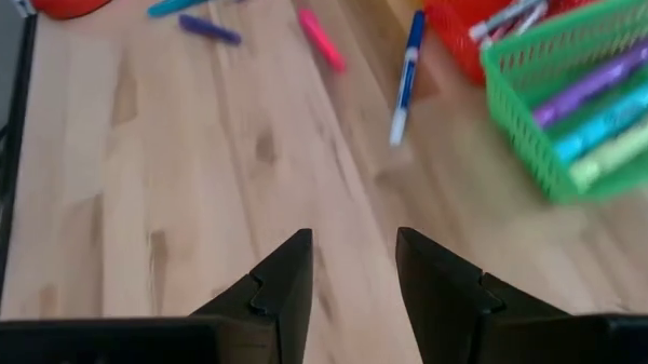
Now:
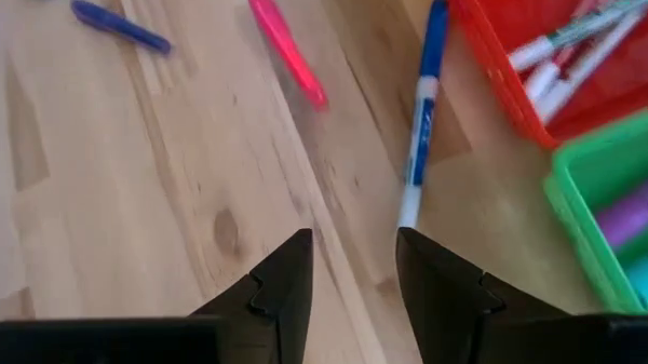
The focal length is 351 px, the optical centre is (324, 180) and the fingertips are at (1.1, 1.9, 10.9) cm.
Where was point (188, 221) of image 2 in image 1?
[236, 143]
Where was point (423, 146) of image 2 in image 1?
[408, 86]
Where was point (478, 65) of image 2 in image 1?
[445, 46]
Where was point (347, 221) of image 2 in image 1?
[354, 137]
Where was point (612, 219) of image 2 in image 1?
[537, 112]
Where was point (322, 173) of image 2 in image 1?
[339, 109]
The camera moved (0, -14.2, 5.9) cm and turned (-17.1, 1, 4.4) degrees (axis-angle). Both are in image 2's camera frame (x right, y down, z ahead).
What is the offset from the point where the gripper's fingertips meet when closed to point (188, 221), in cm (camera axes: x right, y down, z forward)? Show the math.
In image 1: (236, 143)
Lens distortion: small
With the camera's turn undone = (236, 143) rotated by (17.1, -1, -4.4) degrees = (215, 38)
Parallax in y = 38 - 221 = -183 px
Pixels from centre = 38 - 180 = -142 px
Depth = (focal length * move down - pixels from centre * move ahead) / parallax = (351 * (-14.2) - (-142) * 5.9) / (-183) = (-4984.2 - (-837.8)) / (-183) = -4146.4 / (-183) = 22.7 cm
Right of the camera = (x - centre x) * depth / focal length = (188 - 324) * 22.7 / 351 = -8.8 cm
Down from the camera = (y - centre y) * depth / focal length = (221 - 180) * 22.7 / 351 = 2.7 cm
From the fingertips = (right, down, depth) - fingertips = (-8.8, 2.7, 22.7) - (1.1, 1.9, 10.9) = (-9.9, 0.8, 11.8) cm
If I closed now, would that point be between the fingertips? no
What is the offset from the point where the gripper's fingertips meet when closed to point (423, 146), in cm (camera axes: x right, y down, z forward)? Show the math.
In image 1: (408, 86)
Lens distortion: small
With the camera's turn undone = (408, 86) rotated by (17.1, -1, -4.4) degrees = (400, -47)
Parallax in y = -47 - 146 = -193 px
Pixels from centre = -47 - 180 = -227 px
Depth = (focal length * move down - pixels from centre * move ahead) / parallax = (351 * (-14.2) - (-227) * 5.9) / (-193) = (-4984.2 - (-1339.3)) / (-193) = -3644.9 / (-193) = 18.9 cm
Right of the camera = (x - centre x) * depth / focal length = (423 - 324) * 18.9 / 351 = 5.3 cm
Down from the camera = (y - centre y) * depth / focal length = (146 - 180) * 18.9 / 351 = -1.8 cm
From the fingertips = (right, down, depth) - fingertips = (5.3, -1.8, 18.9) - (1.1, 1.9, 10.9) = (4.2, -3.7, 8.0) cm
If I closed now, would that point be between the fingertips? no
